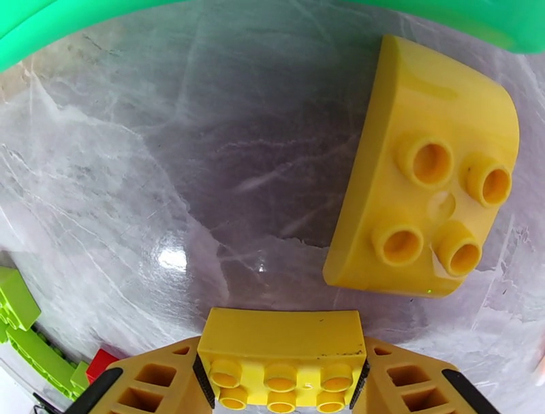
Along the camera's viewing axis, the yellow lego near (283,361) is 2.8 inches out.
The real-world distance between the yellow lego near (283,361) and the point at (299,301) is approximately 0.8 inches.
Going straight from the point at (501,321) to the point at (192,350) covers 4.8 inches.
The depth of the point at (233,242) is 3.1 inches.
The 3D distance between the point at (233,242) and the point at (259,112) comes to 1.4 inches.
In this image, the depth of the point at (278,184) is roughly 2.8 inches.
